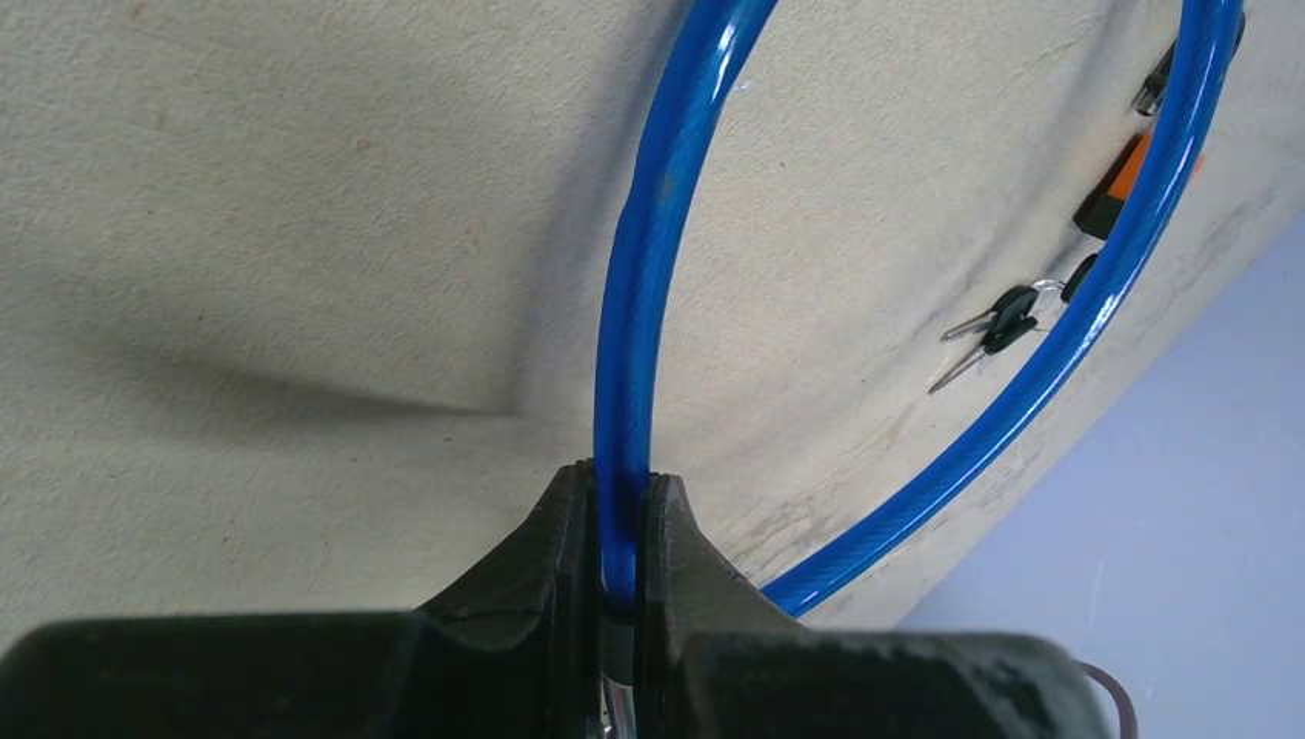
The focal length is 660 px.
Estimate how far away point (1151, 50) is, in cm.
22.1
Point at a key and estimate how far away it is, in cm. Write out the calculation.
Position in the image: (999, 339)
Edges: (940, 377), (1033, 317)
Size in pixels = √((1033 - 940)² + (377 - 317)²) = 111 px
True size ≈ 4.9 cm
Distance = focal length × true size / size in pixels = 660 × 4.9 / 111 = 29.1 cm
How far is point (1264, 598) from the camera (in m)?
0.520
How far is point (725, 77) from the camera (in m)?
0.115
